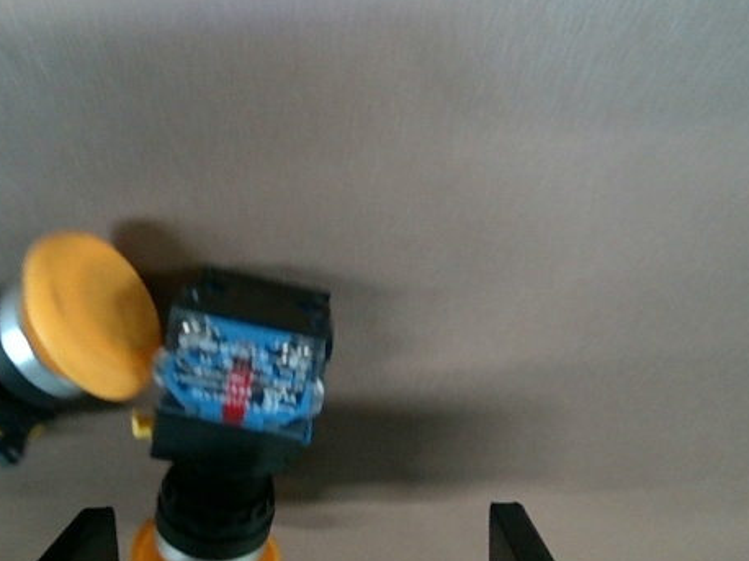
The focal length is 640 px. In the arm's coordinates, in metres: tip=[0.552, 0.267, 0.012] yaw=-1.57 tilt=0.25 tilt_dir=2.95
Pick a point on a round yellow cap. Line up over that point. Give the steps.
Round yellow cap: at (89, 311)
Spot straight below the gripper: (309, 478)
Offset right in the image: about -0.041 m
Offset up in the image: about 0.063 m
Image right, in the arm's axes = (cos(yaw), sin(yaw)) = (cos(-1.57), sin(-1.57)) = (0.001, -1.000)
Image up, in the arm's axes = (-sin(yaw), cos(yaw)) = (1.000, 0.001)
Move = offset right * image right + offset up * image up = -0.041 * (0.001, -1.000) + 0.063 * (1.000, 0.001) = (0.063, 0.041) m
Goal = tip + move = (0.552, 0.267) + (0.063, 0.041) = (0.615, 0.308) m
Length of the move = sqrt(0.063^2 + 0.041^2) = 0.075 m
Already lined up (within 0.02 m)? 0.075 >= 0.02, so no
